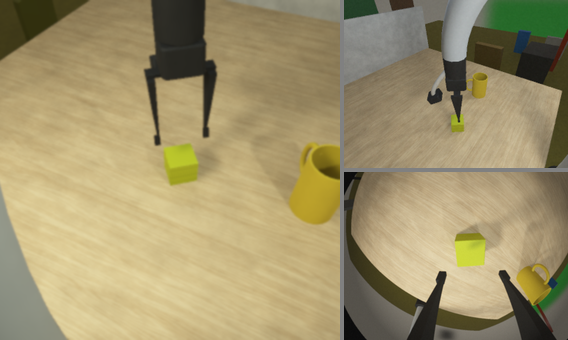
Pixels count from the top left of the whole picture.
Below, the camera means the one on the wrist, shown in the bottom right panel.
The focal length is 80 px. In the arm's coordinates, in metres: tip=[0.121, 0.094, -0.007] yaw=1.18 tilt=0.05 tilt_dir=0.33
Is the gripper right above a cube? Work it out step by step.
Cube: at (470, 249)
Where the gripper would land: (470, 257)
Offset right in the picture ≈ -0.001 m
Offset up in the picture ≈ 0.015 m
Picture right, in the arm's axes = (cos(yaw), sin(yaw)) = (cos(1.18), sin(1.18)) = (0.381, 0.925)
Picture up, in the arm's axes = (-sin(yaw), cos(yaw)) = (-0.925, 0.381)
Move = offset right * picture right + offset up * picture up = -0.001 * (0.381, 0.925) + 0.015 * (-0.925, 0.381) = (-0.014, 0.005) m
Target = tip + move = (0.121, 0.094) + (-0.014, 0.005) = (0.107, 0.099) m
Length of the move = sqrt((-0.014)^2 + 0.005^2) = 0.015 m
Lined up (within 0.02 m)? 0.015 < 0.02, so yes
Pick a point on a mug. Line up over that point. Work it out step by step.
Mug: at (534, 283)
Where the gripper would land: (470, 257)
Offset right in the picture ≈ 0.174 m
Offset up in the picture ≈ -0.078 m
Picture right, in the arm's axes = (cos(yaw), sin(yaw)) = (cos(1.18), sin(1.18)) = (0.381, 0.925)
Picture up, in the arm's axes = (-sin(yaw), cos(yaw)) = (-0.925, 0.381)
Move = offset right * picture right + offset up * picture up = 0.174 * (0.381, 0.925) + (-0.078) * (-0.925, 0.381) = (0.138, 0.131) m
Target = tip + move = (0.121, 0.094) + (0.138, 0.131) = (0.259, 0.225) m
Length of the move = sqrt(0.138^2 + 0.131^2) = 0.190 m
Lined up already (within 0.02 m)? 0.190 >= 0.02, so no
